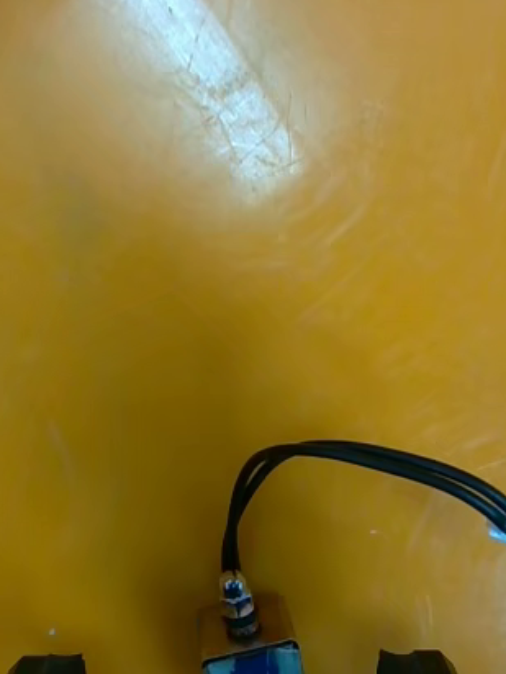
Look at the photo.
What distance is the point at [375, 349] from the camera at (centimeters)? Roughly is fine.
roughly 11 cm
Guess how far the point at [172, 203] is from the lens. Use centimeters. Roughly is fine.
roughly 10 cm
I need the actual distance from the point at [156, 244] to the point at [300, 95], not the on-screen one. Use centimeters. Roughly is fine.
roughly 3 cm
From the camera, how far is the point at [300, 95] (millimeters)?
roughly 102 mm
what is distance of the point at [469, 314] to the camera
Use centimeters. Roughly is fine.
roughly 11 cm
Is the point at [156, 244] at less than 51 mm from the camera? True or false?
false
